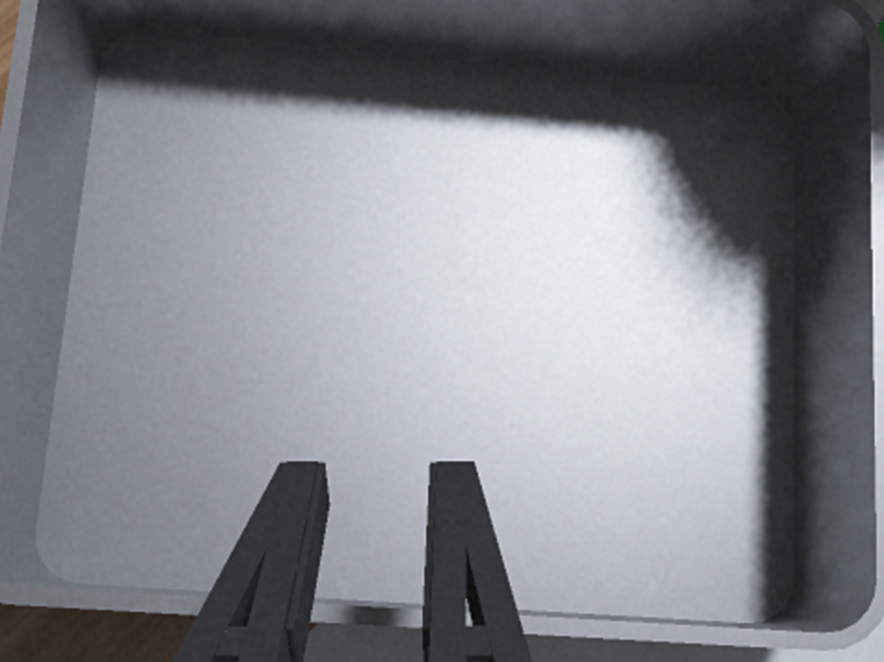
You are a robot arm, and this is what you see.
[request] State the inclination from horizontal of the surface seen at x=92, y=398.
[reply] 0°.
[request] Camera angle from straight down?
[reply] 15°.
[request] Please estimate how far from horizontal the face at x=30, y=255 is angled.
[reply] 90°.
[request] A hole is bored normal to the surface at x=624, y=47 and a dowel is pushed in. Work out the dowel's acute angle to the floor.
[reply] 0°.
